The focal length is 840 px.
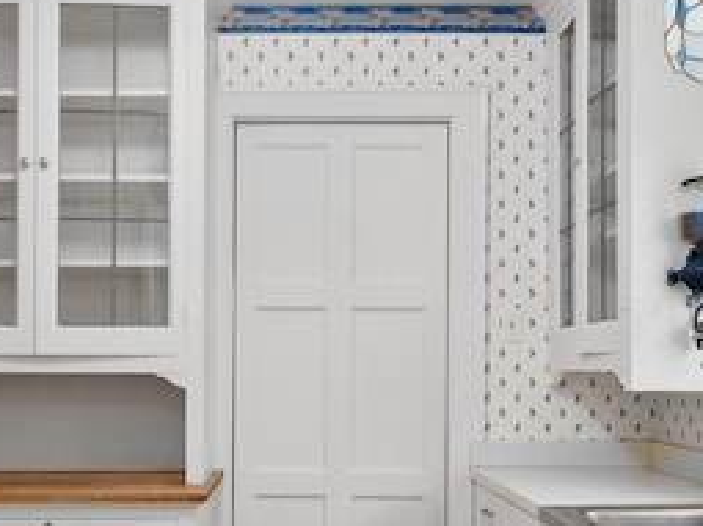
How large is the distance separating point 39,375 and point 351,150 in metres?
1.35

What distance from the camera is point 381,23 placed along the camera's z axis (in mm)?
3112

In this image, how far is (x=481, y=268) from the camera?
9.87 ft

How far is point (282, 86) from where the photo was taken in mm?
3059

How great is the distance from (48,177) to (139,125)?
315 millimetres

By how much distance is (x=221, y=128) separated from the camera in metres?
3.01

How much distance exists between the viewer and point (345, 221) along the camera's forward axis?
9.95ft

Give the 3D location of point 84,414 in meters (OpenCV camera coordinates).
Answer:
(-0.93, 0.53, 2.84)

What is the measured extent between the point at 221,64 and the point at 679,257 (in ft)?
5.52

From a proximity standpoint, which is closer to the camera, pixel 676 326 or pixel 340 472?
pixel 676 326

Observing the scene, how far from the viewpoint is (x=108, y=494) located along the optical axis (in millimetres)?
2231

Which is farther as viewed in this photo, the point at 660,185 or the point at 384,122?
the point at 384,122

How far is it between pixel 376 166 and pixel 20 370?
1.40 m

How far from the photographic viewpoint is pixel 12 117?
2.56 m

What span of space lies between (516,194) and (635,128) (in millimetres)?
749

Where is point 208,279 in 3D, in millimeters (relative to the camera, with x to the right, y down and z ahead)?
(-473, 62, 2745)

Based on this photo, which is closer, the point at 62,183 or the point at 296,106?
the point at 62,183

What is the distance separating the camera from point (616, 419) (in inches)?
117

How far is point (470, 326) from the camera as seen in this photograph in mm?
2970

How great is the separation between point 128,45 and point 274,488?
154cm

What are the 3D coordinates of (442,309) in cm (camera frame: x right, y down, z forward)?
(32, 18, 301)
